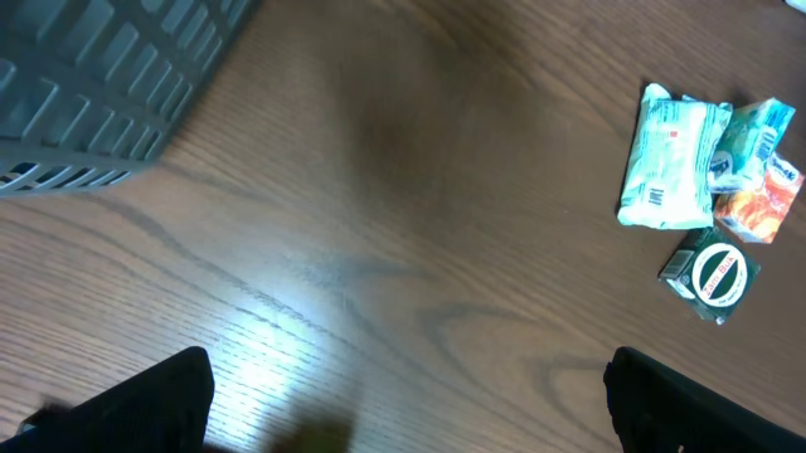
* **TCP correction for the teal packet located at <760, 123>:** Right 0.29 metres, up 0.00 metres
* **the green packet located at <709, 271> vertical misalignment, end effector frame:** Down 0.12 metres
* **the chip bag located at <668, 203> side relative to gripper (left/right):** Right
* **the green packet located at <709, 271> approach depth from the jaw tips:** 0.23 metres
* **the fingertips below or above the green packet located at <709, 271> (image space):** Below
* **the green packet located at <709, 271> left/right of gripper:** Right
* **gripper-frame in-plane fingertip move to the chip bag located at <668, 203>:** Right 0.22 metres, down 0.06 metres
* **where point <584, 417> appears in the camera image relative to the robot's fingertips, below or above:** Below
